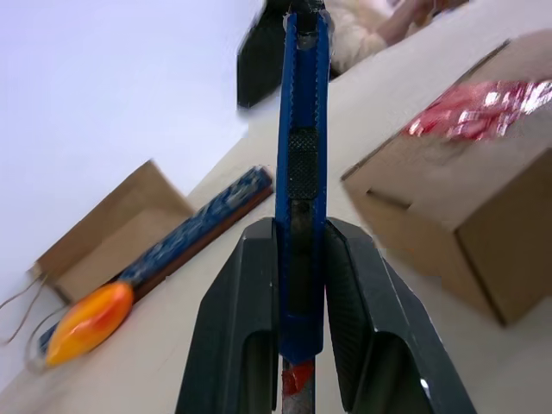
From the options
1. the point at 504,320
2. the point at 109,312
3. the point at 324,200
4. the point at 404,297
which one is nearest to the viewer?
the point at 404,297

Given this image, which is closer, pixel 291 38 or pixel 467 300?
pixel 291 38

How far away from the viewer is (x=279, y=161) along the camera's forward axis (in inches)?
3.85

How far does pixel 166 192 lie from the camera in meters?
0.56

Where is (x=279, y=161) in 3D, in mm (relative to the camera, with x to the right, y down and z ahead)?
(1, -14, 98)

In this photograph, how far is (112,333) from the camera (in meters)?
0.43

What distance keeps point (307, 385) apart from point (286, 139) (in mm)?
69

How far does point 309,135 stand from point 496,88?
14.3 cm

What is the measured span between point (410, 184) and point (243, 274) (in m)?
0.12

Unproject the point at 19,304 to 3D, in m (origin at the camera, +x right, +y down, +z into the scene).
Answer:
(-0.444, 0.167, 0.579)

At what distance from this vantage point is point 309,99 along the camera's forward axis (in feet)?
0.33

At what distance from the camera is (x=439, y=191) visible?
0.472 ft

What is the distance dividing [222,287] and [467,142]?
0.472ft

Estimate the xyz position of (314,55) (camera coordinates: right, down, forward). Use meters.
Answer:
(0.012, -0.048, 0.106)

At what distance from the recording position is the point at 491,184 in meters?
0.13

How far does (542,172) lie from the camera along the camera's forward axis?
0.12 metres

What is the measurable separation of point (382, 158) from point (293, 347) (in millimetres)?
143

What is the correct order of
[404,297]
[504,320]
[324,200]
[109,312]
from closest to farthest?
[404,297] → [324,200] → [504,320] → [109,312]

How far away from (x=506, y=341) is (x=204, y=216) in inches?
13.87

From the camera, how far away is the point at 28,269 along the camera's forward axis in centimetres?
59.3

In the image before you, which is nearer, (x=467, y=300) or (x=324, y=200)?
(x=324, y=200)

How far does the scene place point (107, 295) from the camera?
0.43 m

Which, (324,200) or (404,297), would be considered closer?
(404,297)
